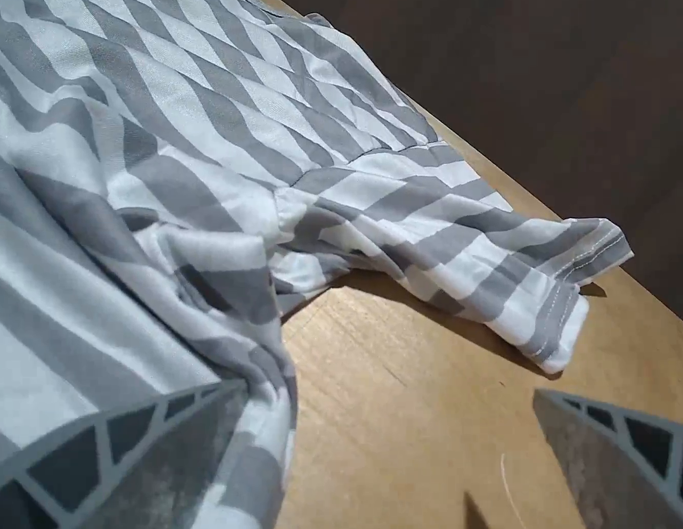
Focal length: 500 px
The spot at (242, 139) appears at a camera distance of 207 millimetres.
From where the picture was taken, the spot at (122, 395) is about 109 millimetres away.
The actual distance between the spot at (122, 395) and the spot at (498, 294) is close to 149 millimetres.
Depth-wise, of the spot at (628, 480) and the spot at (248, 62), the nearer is the spot at (628, 480).
